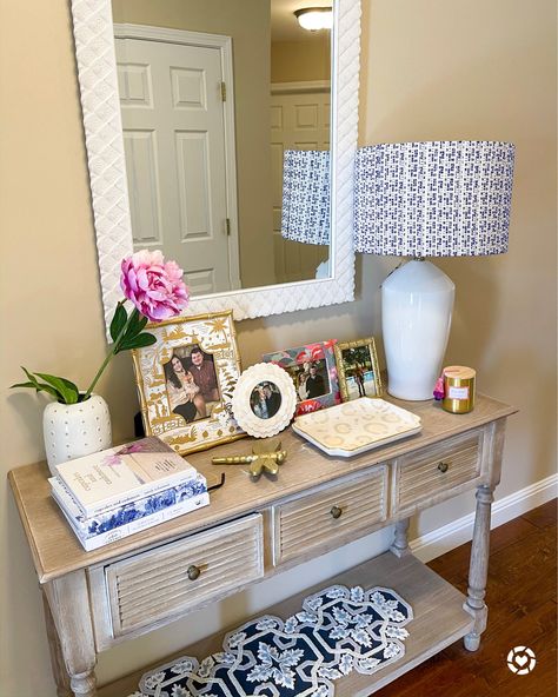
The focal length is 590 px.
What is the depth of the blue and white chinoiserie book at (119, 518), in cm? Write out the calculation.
Opposite edges: (54, 500), (209, 502)
True size ≈ 27.4 cm
Size in the image = √((209 - 54)² + (502 - 500)²) = 155 px
Distance = focal length · true size / size in the image = 590 · 27.4 / 155 = 104.3 cm
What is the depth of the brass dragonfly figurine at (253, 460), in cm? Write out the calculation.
Opposite edges: (212, 464), (282, 447)
True size ≈ 15.4 cm
Size in the image = √((282 - 212)² + (464 - 447)²) = 72 px
Distance = focal length · true size / size in the image = 590 · 15.4 / 72 = 126.2 cm
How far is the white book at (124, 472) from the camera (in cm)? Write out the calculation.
Opposite edges: (69, 493), (180, 456)
True size ≈ 21.5 cm
Size in the image = √((180 - 69)² + (493 - 456)²) = 117 px
Distance = focal length · true size / size in the image = 590 · 21.5 / 117 = 108.4 cm
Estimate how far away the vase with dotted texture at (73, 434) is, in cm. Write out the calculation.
Opposite edges: (43, 439), (111, 426)
True size ≈ 13.9 cm
Size in the image = √((111 - 43)² + (439 - 426)²) = 69 px
Distance = focal length · true size / size in the image = 590 · 13.9 / 69 = 118.9 cm
